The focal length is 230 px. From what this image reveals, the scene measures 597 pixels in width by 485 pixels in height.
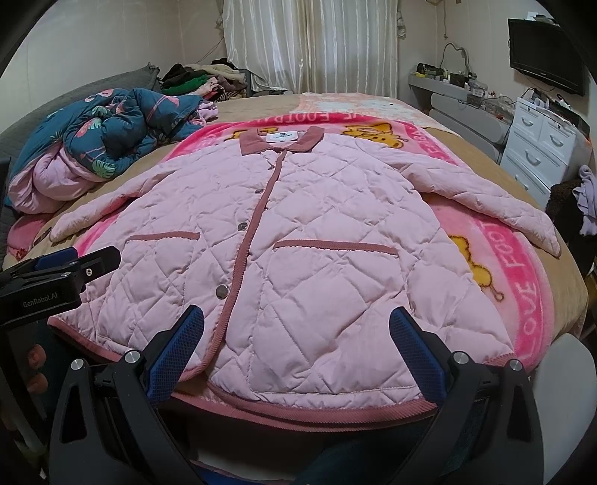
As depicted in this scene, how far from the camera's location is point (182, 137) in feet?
2.71

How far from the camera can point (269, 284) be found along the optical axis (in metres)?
0.22

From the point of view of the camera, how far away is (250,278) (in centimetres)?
23.5

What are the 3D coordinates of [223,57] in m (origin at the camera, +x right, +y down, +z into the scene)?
(-0.902, -2.296, 1.995)

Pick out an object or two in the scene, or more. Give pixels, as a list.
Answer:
- blanket (522, 269)

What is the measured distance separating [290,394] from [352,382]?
5.2 centimetres

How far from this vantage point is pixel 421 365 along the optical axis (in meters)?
0.07

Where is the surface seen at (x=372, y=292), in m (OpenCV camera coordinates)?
(0.072, 0.045, 0.207)

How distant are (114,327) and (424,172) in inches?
21.26

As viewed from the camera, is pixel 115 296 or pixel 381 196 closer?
pixel 115 296

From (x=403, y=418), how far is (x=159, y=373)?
0.531ft

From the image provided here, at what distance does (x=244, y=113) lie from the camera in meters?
1.08

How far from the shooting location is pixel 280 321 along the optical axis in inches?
7.58

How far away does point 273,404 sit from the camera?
0.16 metres

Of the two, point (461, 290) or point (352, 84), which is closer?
point (461, 290)

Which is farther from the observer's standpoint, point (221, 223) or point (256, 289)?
point (221, 223)

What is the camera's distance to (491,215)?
306mm

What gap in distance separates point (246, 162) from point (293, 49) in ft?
8.32
